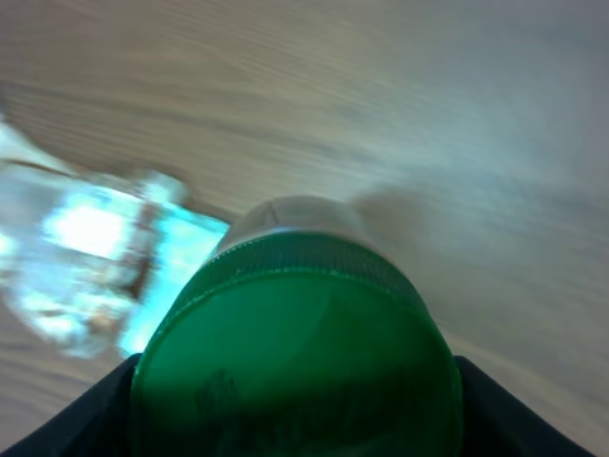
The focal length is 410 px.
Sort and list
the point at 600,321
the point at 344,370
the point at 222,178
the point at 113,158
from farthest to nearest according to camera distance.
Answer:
the point at 113,158 → the point at 222,178 → the point at 600,321 → the point at 344,370

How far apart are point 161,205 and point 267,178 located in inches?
3.50

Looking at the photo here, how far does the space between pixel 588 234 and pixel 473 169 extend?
0.080 meters

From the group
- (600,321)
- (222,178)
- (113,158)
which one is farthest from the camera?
(113,158)

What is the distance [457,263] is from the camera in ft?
0.897

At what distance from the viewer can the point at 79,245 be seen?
0.340 m

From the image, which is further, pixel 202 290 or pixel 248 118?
pixel 248 118

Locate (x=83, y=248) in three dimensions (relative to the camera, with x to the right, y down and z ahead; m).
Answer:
(-0.181, 0.016, 0.339)

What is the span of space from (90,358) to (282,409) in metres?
0.333

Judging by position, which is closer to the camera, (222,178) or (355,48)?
(355,48)

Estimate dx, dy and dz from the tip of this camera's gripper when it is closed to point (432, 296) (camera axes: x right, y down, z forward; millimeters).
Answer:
(85, 12, 183)

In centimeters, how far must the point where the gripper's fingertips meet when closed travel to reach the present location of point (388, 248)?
19.9

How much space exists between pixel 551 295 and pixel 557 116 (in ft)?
0.373

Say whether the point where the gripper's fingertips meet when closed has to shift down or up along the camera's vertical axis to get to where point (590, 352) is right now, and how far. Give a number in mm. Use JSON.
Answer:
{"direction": "down", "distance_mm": 44}

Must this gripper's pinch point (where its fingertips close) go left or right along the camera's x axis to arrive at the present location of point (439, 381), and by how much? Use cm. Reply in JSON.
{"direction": "right", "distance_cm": 2.4}

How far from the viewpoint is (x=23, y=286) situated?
0.358m

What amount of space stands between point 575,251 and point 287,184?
19.5cm

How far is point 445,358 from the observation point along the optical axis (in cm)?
7.6

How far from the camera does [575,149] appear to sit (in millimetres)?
253

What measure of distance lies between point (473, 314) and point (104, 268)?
0.283 meters

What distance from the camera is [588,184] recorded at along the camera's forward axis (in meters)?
0.252

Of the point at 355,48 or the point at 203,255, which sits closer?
the point at 355,48

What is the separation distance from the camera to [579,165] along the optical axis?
253 mm

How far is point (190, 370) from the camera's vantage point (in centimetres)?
7.6

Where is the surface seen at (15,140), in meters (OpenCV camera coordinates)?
(-0.251, -0.077, 0.358)

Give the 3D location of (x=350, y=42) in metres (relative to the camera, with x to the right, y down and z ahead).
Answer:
(0.032, -0.129, 0.285)

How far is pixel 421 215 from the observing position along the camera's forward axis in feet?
0.911
